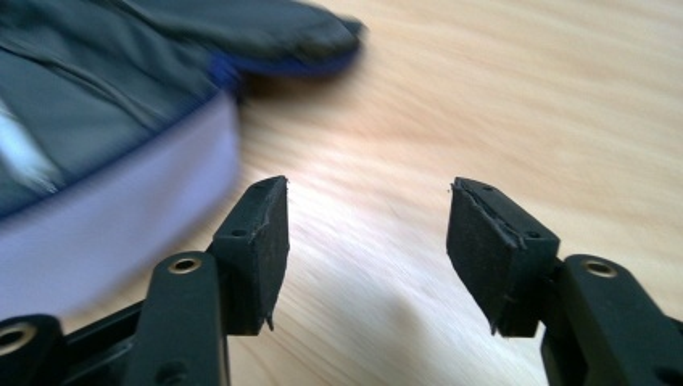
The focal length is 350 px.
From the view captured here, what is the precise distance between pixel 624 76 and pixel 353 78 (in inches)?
6.37

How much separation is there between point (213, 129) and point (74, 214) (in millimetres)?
52

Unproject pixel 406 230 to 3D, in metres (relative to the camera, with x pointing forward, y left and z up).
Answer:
(0.143, -0.027, -0.016)

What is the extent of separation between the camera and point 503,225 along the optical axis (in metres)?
0.077

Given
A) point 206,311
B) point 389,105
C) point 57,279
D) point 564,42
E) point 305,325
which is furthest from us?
point 564,42

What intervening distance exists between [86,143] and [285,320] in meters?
0.121

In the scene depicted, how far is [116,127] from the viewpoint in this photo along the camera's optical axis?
16.1 centimetres

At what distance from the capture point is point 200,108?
4.79 inches

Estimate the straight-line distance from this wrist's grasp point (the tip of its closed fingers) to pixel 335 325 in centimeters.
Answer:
4.2

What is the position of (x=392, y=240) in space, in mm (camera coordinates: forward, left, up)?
(141, -21, -19)

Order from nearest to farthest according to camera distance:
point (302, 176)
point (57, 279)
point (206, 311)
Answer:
point (206, 311), point (57, 279), point (302, 176)

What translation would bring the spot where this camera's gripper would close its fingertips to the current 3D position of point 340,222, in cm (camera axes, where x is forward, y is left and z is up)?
(3.2, 0.9, -0.6)

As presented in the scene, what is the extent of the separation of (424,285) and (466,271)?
0.136 feet

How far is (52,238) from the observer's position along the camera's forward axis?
9.3cm

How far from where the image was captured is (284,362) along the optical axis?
0.115m

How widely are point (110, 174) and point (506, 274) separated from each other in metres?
0.105

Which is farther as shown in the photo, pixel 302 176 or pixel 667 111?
pixel 667 111

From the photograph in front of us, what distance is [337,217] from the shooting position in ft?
0.478

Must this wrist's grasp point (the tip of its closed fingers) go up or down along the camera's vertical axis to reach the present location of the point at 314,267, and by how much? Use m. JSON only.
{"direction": "down", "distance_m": 0.022}

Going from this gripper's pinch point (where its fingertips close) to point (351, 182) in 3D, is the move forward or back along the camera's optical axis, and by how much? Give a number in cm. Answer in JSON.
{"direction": "forward", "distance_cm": 4.4}

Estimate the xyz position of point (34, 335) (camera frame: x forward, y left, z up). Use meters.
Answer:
(0.053, 0.046, -0.022)

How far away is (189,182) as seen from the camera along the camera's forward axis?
122mm

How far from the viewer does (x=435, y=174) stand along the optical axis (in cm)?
16.0

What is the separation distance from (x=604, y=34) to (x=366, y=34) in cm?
16.0

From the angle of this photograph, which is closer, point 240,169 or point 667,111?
point 240,169

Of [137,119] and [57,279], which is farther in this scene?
[137,119]

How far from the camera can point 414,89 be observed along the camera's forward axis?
7.57 inches
